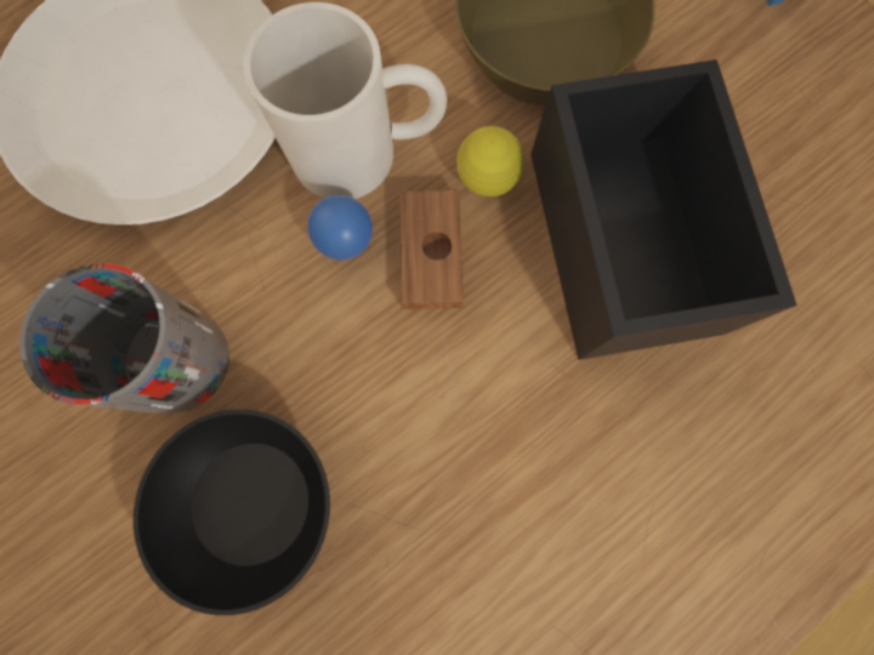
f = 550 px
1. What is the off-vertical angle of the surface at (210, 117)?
90°.
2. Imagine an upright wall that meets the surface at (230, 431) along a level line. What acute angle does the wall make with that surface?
33°.
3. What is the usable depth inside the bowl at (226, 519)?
1 inch.
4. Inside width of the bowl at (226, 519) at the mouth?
4 inches.
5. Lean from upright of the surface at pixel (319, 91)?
0°.
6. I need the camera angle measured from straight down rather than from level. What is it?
12°.
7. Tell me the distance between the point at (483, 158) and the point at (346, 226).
4 inches.
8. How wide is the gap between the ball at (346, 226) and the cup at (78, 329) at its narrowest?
3 inches.
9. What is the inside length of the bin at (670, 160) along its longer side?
5 inches.
